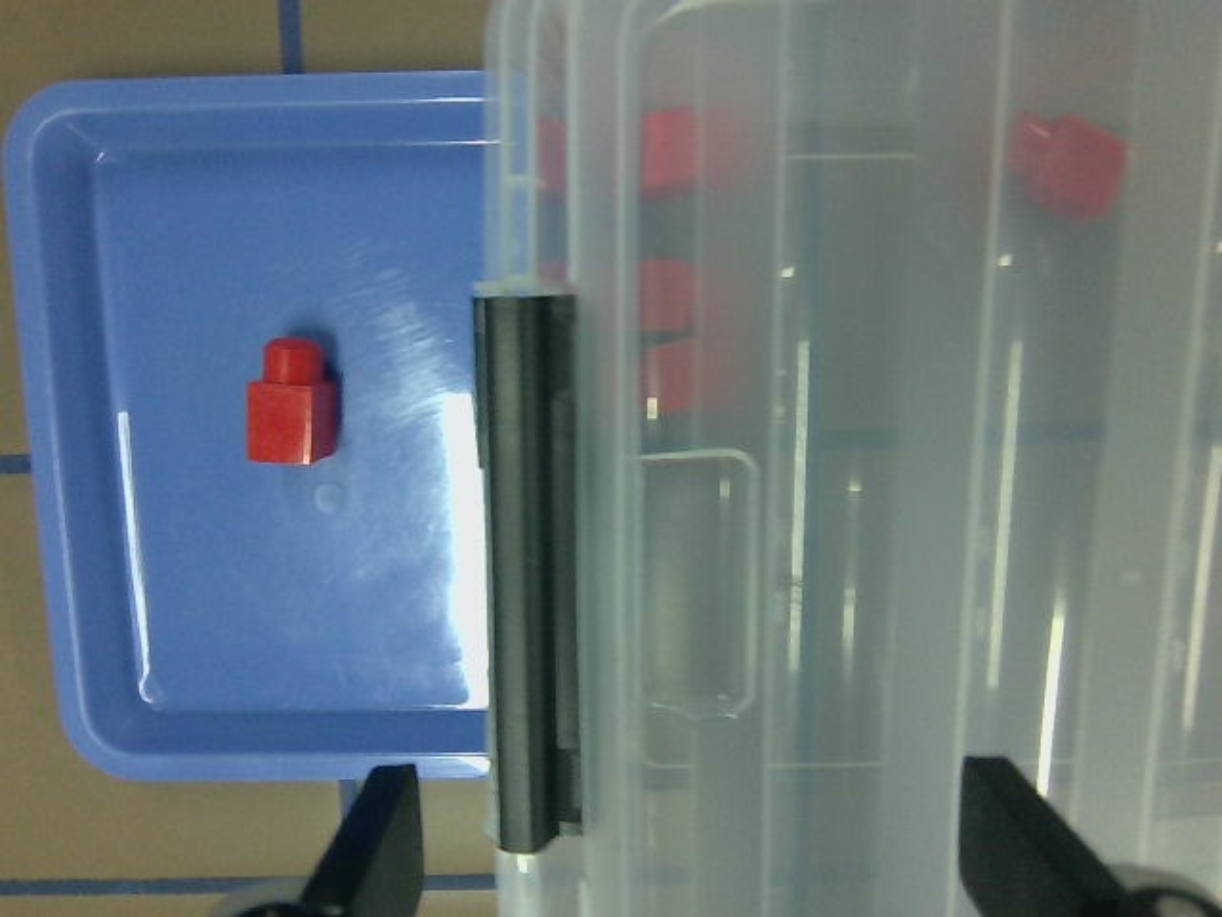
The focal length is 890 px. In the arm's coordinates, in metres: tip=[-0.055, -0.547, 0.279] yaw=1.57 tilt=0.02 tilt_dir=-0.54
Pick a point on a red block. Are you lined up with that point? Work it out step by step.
Red block: at (291, 402)
Going straight down, the gripper lands at: (650, 506)
Gap right in the image ≈ -0.163 m
Gap up in the image ≈ 0.058 m
Image right, in the arm's axes = (cos(yaw), sin(yaw)) = (cos(1.57), sin(1.57)) = (0.001, 1.000)
Image up, in the arm's axes = (-sin(yaw), cos(yaw)) = (-1.000, 0.001)
Move = gap right × image right + gap up × image up = -0.163 × (0.001, 1.000) + 0.058 × (-1.000, 0.001) = (-0.058, -0.163) m
Goal = tip + move = (-0.055, -0.547) + (-0.058, -0.163) = (-0.113, -0.710) m
Length of the move = √((-0.058)² + (-0.163)²) = 0.173 m
Lined up (within 0.02 m)? 0.173 ≥ 0.02, so no
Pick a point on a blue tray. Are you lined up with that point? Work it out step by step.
Blue tray: at (260, 621)
Going straight down, the gripper lands at: (650, 506)
Gap right in the image ≈ -0.200 m
Gap up in the image ≈ -0.056 m
Image right, in the arm's axes = (cos(yaw), sin(yaw)) = (cos(1.57), sin(1.57)) = (0.001, 1.000)
Image up, in the arm's axes = (-sin(yaw), cos(yaw)) = (-1.000, 0.001)
Move = gap right × image right + gap up × image up = -0.200 × (0.001, 1.000) + (-0.056) × (-1.000, 0.001) = (0.056, -0.200) m
Goal = tip + move = (-0.055, -0.547) + (0.056, -0.200) = (0.001, -0.747) m
Length of the move = √(0.056² + (-0.200)²) = 0.208 m
Lined up (within 0.02 m)? 0.208 ≥ 0.02, so no
